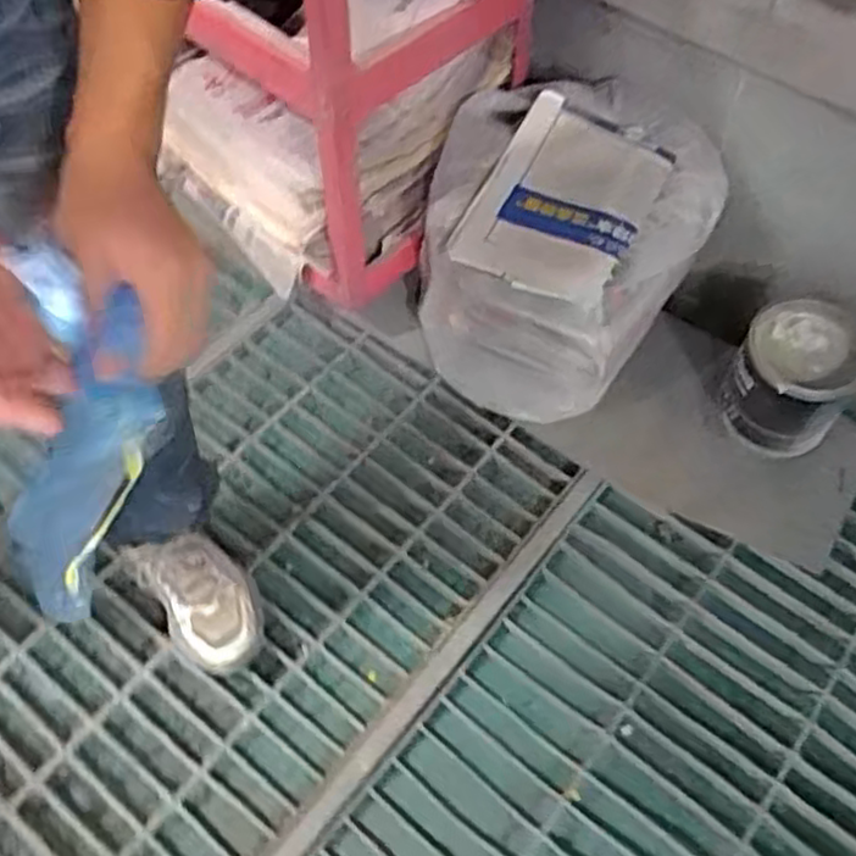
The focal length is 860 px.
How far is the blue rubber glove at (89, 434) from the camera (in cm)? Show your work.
Edges: (48, 235), (58, 623)
Actual size ≈ 22.6 cm
Size in pixels = √((58 - 48)² + (623 - 235)²) = 388 px
Depth = focal length × actual size / size in pixels = 860 × 22.6 / 388 = 50.1 cm
